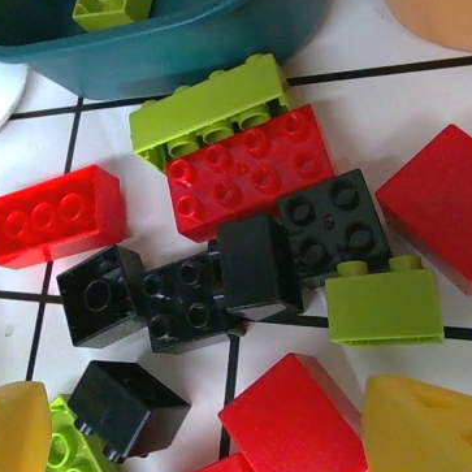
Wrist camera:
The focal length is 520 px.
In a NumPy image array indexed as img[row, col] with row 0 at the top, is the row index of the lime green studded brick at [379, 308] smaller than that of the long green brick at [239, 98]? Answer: No.
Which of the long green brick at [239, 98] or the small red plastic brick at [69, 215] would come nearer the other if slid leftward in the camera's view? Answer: The long green brick.
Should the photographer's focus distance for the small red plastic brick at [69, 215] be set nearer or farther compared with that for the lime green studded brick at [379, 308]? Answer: Farther.
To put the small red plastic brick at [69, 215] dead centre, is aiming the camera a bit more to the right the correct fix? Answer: No.
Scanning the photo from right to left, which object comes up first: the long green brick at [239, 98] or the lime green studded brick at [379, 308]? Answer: The lime green studded brick.
